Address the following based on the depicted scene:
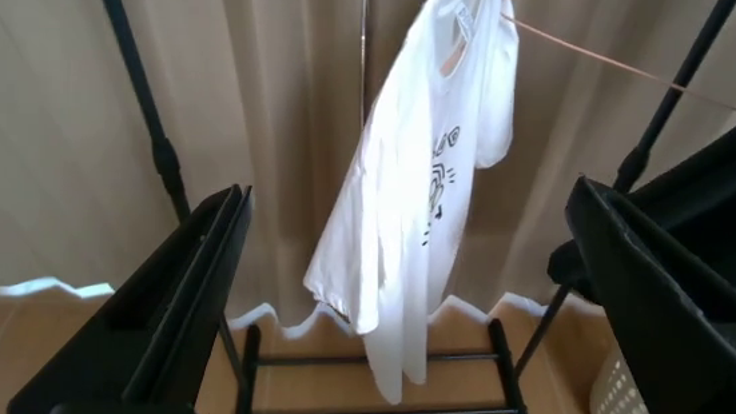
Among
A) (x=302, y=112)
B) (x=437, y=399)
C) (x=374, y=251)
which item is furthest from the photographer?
(x=437, y=399)

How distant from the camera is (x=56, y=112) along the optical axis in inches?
34.78

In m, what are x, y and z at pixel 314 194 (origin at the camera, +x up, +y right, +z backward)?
(0.028, -0.121, -1.028)

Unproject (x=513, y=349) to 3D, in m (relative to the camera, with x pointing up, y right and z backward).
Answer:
(-0.431, 0.444, -1.297)

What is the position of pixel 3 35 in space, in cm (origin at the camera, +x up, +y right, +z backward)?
(29.7, -62.9, -77.3)

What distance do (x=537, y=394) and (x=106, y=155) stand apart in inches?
49.18

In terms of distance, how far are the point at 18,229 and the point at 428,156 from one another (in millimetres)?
1158

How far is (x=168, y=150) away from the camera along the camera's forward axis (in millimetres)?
636

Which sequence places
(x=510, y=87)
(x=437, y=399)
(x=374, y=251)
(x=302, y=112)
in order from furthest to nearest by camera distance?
(x=437, y=399)
(x=302, y=112)
(x=510, y=87)
(x=374, y=251)

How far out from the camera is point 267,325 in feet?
4.451

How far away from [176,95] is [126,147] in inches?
7.59

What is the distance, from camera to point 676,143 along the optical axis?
3.167 feet

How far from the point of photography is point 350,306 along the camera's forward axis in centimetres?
52.9

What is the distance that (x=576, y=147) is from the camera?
0.990 m

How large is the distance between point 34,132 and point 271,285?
2.140 ft

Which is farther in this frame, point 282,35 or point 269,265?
point 269,265

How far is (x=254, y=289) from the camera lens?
1.269m

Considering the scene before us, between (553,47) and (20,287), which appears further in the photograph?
(20,287)

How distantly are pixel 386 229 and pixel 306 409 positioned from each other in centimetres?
88.0

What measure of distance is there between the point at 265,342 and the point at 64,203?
0.642 meters

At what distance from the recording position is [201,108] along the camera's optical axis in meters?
0.874

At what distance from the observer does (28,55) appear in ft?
2.611

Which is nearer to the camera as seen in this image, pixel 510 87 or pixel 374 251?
pixel 374 251
